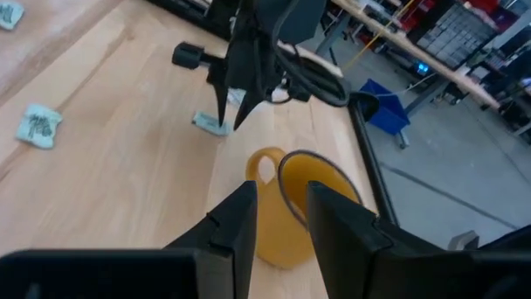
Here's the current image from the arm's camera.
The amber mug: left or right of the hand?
right

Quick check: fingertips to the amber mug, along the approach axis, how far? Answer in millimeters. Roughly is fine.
135 millimeters

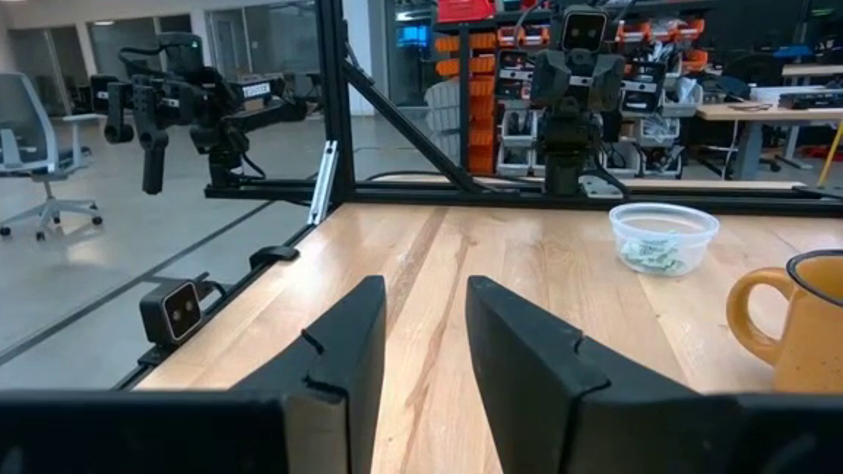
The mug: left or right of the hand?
right

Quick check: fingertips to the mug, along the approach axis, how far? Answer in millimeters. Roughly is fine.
146 millimeters

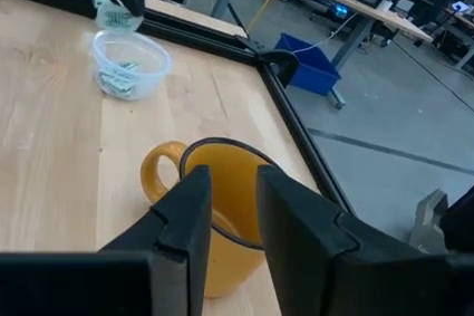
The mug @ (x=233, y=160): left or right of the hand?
right

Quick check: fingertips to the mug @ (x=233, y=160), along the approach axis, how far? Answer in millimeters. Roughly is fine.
204 millimeters

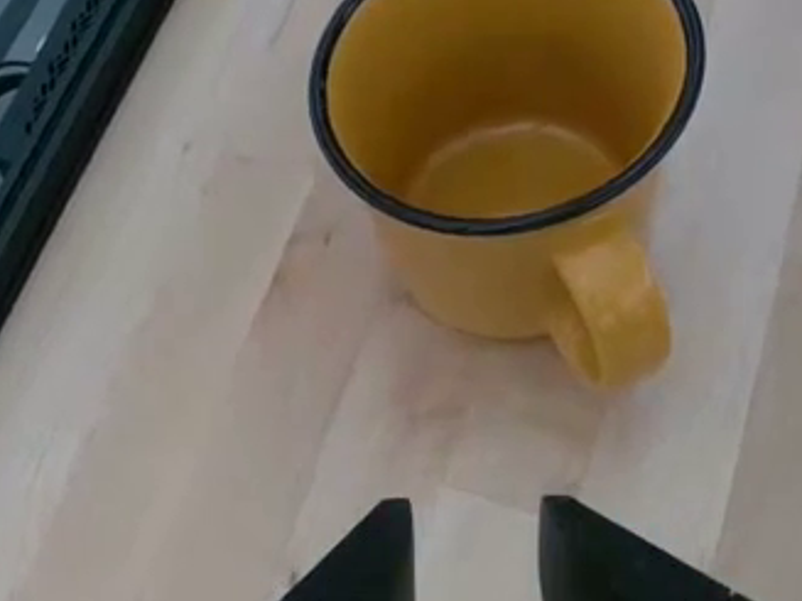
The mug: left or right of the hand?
right

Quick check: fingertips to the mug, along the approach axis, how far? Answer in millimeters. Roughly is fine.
211 millimeters

